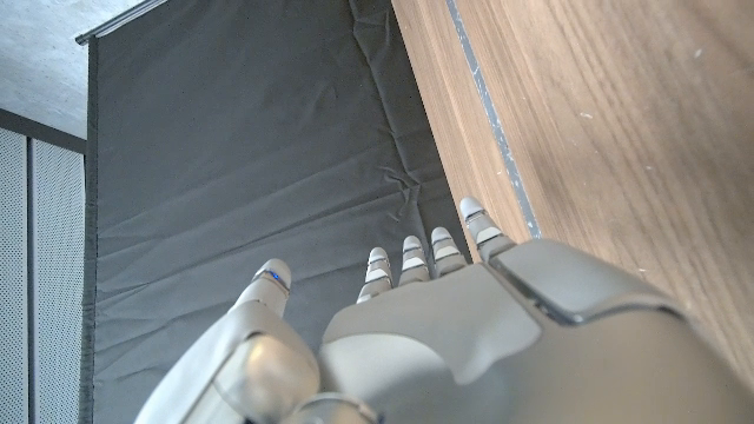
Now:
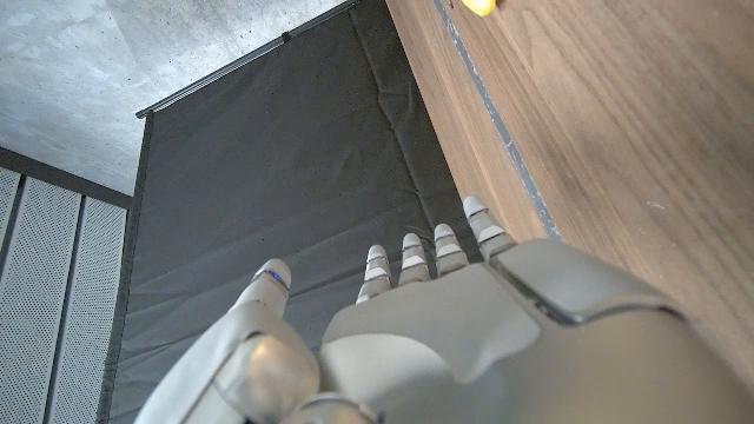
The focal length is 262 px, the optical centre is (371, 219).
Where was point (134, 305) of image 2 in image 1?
[105, 249]
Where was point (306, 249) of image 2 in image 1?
[280, 190]
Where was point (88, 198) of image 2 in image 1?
[35, 140]
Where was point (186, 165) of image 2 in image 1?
[144, 101]
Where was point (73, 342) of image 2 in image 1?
[46, 290]
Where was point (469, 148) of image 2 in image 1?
[442, 83]
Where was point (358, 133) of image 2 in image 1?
[332, 68]
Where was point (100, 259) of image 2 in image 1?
[60, 203]
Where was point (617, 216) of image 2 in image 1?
[558, 133]
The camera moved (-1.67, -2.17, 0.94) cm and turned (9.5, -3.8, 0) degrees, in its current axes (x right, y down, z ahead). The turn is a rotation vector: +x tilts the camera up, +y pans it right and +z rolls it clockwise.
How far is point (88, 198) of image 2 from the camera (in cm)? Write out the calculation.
Same point in image 1: (35, 140)
Lens distortion: small
With the camera's turn undone = (35, 140) rotated by (-9.5, 3.8, 0) degrees = (87, 190)
Parallax in y = 190 - 198 = -8 px, too small to triangulate
Estimated depth ≈ 124.0 cm
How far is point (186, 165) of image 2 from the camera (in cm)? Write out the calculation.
Same point in image 1: (144, 101)
Lens distortion: small, but non-square pixels can throw off triangulation
Estimated depth ≈ 76.6 cm
